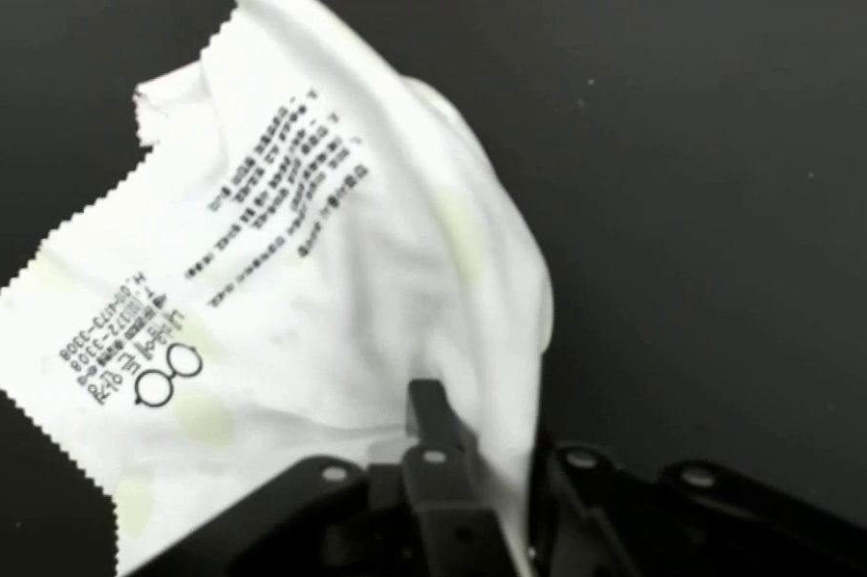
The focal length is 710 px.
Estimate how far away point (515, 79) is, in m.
0.168
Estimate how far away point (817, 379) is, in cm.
17.7
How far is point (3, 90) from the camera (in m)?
0.178
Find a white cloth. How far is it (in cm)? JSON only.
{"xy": [303, 268], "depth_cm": 17.3}
